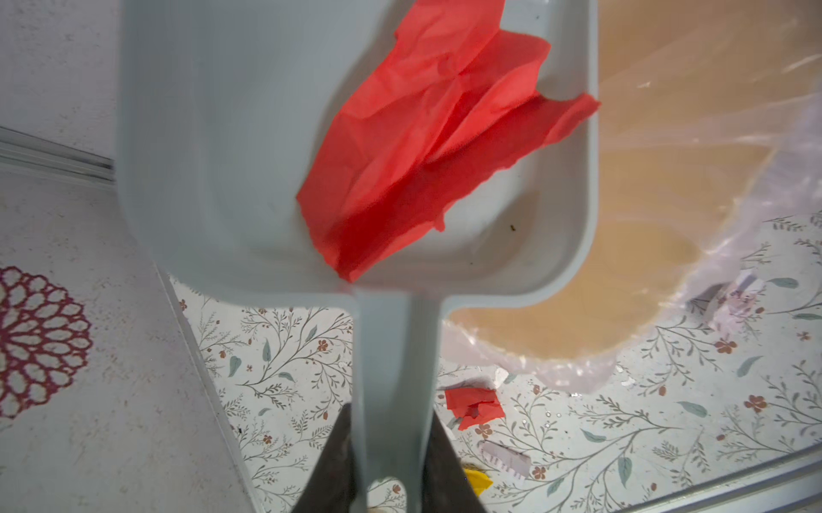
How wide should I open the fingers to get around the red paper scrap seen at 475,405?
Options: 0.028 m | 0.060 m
0.060 m
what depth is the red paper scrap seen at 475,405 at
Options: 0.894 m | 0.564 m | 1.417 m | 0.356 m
0.356 m
